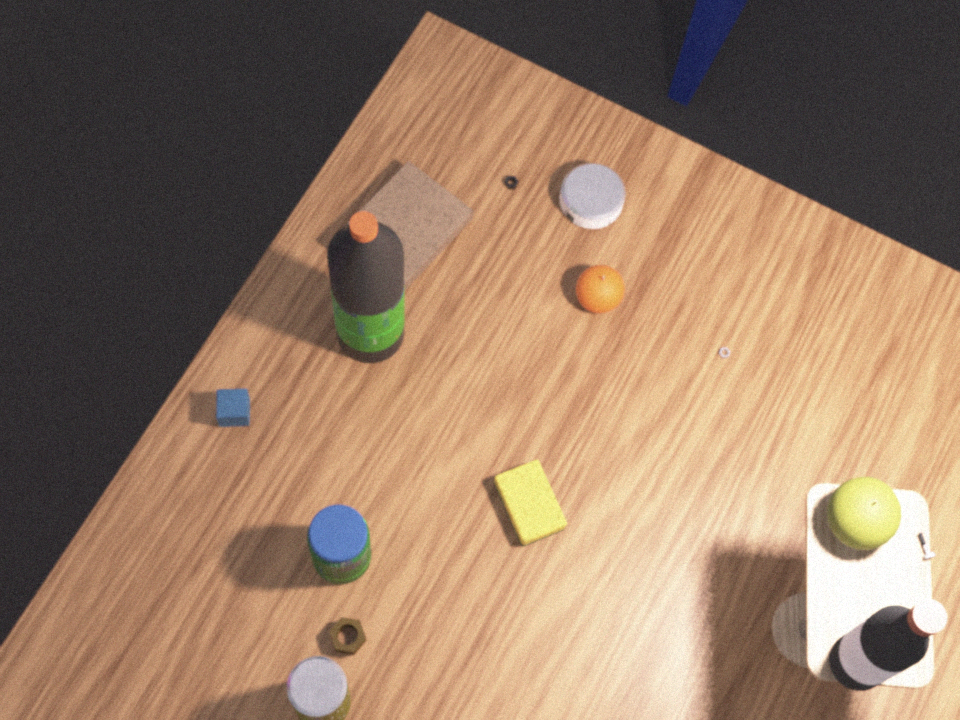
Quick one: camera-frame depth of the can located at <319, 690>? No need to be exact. 1.6m
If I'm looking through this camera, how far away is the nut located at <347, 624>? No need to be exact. 1.8m
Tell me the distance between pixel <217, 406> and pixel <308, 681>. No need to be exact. 0.4m
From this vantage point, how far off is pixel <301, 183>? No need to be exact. 3.1m
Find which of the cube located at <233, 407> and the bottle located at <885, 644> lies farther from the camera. the cube
